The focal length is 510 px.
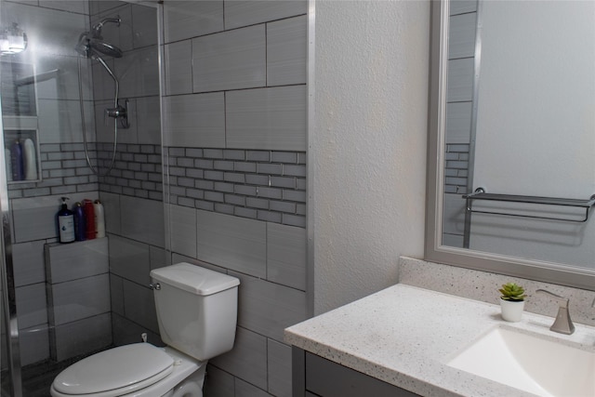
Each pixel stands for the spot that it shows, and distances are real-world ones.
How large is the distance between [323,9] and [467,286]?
981mm

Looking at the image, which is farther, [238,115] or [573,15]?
[238,115]

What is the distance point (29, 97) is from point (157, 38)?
0.61m

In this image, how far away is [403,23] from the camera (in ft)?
5.01

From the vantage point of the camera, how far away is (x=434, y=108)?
1506 millimetres

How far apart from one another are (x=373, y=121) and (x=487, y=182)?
39 centimetres

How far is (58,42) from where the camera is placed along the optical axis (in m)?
2.11

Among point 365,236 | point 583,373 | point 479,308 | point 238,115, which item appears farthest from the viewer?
point 238,115

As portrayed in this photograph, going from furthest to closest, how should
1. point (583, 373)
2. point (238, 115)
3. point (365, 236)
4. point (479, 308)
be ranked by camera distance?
point (238, 115), point (365, 236), point (479, 308), point (583, 373)

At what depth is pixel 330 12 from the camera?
5.42 feet

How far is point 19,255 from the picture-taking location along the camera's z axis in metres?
2.02

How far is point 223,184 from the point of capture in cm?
209

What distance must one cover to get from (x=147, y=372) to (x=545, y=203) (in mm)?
1457

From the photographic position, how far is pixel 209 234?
218cm

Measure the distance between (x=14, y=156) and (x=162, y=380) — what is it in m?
1.02

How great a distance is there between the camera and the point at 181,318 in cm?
205

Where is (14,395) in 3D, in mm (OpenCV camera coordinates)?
(-1126, 784, 2025)

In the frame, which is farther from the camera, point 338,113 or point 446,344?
point 338,113

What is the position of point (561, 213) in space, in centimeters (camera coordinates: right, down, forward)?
(68, 4, 132)

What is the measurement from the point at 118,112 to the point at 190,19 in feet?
1.77

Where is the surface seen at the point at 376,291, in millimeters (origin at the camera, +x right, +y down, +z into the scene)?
(256, 303, 1662)

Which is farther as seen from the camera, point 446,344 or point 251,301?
point 251,301

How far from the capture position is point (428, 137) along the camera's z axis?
5.03 feet
